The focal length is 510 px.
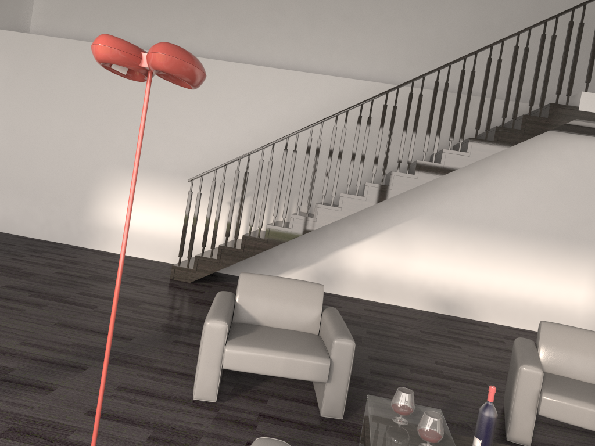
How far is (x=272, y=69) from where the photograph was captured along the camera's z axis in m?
7.26

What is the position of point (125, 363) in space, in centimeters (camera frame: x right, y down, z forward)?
(-120, 112, 359)

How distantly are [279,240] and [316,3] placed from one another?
411cm

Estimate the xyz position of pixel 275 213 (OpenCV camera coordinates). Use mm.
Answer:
(-273, 134, 6294)

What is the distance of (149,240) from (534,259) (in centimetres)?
537

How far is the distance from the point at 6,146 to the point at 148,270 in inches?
123

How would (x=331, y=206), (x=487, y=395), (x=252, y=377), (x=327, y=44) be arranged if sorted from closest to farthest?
(x=252, y=377)
(x=487, y=395)
(x=331, y=206)
(x=327, y=44)

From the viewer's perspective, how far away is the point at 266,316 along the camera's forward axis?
372 centimetres

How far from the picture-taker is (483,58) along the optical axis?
7910mm

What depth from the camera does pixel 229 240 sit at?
7.37 m

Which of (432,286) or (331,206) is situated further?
(432,286)

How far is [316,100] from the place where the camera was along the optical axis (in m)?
7.21

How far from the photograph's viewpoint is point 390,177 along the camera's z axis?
20.1ft

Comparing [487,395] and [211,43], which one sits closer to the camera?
[487,395]

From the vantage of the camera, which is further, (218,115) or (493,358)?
(218,115)

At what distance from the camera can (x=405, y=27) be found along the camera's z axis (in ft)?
26.3

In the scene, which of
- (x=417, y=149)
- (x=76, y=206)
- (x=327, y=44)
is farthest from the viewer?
(x=327, y=44)

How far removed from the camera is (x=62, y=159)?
763 cm

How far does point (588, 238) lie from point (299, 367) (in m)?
5.39

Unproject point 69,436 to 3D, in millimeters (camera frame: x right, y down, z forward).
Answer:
(-1135, 1165, 2562)

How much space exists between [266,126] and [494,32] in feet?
12.6

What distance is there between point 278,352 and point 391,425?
85 centimetres

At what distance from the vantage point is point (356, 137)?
6.17 metres
